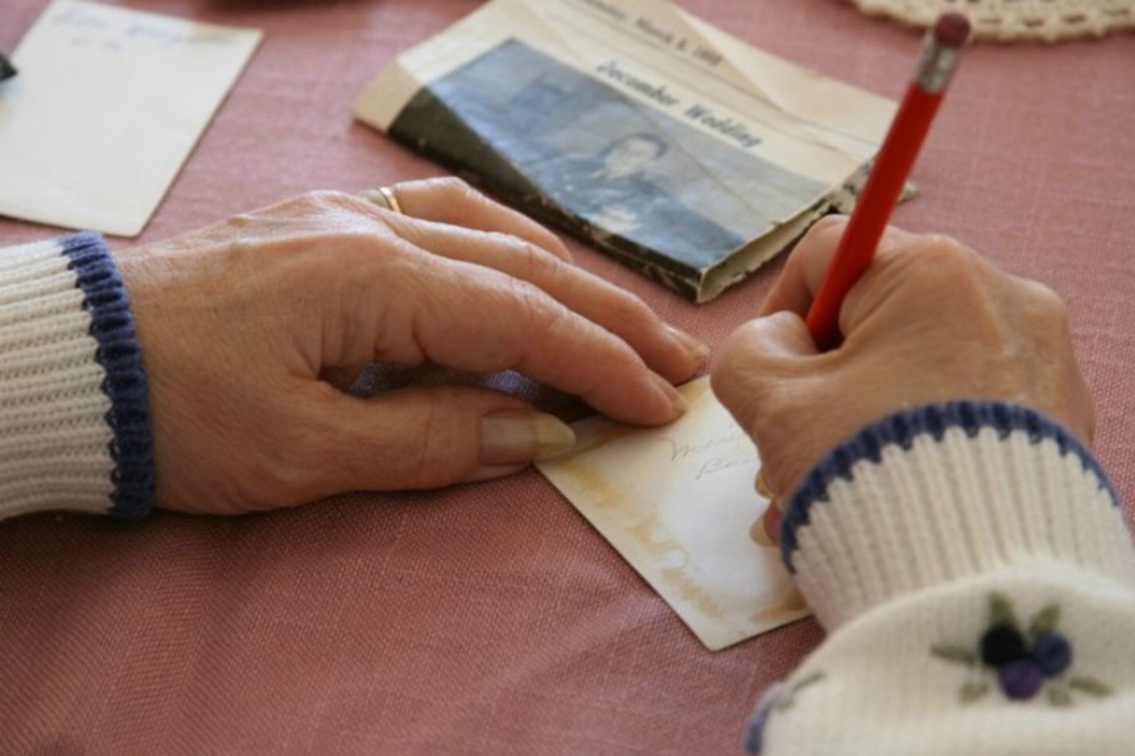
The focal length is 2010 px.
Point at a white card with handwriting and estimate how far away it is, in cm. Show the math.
Position in the image: (683, 514)
Endpoints: (604, 419), (772, 628)
Size in the image = sqrt((772 - 604)^2 + (628 - 419)^2) = 268 px
True size ≈ 8.5 cm
Depth = focal length * true size / size in the image = 2010 * 8.5 / 268 = 63.8 cm
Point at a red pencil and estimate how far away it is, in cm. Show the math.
Position in the image: (889, 174)
Endpoints: (816, 342), (958, 16)
Size in the image = sqrt((958 - 816)^2 + (342 - 16)^2) = 356 px
True size ≈ 9.9 cm
Depth = focal length * true size / size in the image = 2010 * 9.9 / 356 = 55.9 cm
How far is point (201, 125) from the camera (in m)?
0.799
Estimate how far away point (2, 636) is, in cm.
62.0
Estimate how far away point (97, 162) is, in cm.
78.4
